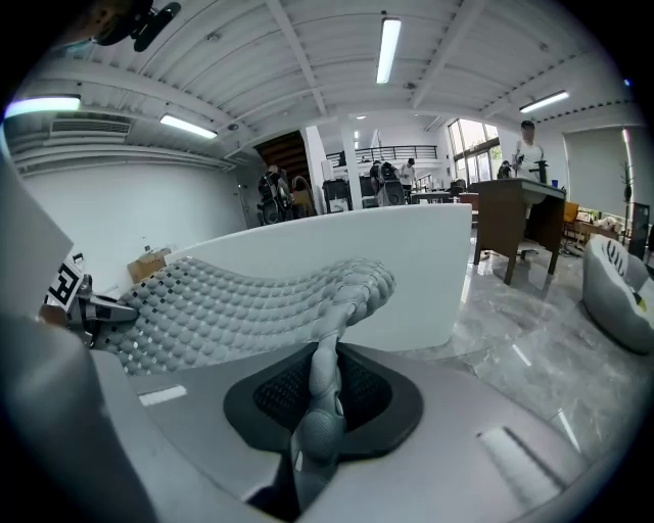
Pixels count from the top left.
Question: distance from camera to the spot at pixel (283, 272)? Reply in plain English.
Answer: Somewhere near 47.7 centimeters.

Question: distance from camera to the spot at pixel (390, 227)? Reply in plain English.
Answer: Somewhere near 39.0 centimeters.

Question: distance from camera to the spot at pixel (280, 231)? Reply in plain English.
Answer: Somewhere near 43.4 centimeters.

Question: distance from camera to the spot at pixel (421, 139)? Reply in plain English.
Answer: Somewhere near 465.3 centimeters.

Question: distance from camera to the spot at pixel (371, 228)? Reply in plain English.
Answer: Somewhere near 39.8 centimeters.

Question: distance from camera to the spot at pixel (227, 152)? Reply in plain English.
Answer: Somewhere near 288.0 centimeters.

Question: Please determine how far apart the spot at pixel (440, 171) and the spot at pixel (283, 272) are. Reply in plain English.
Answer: approx 763.9 centimeters

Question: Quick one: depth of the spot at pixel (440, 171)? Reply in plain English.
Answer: 499.4 centimeters or so.

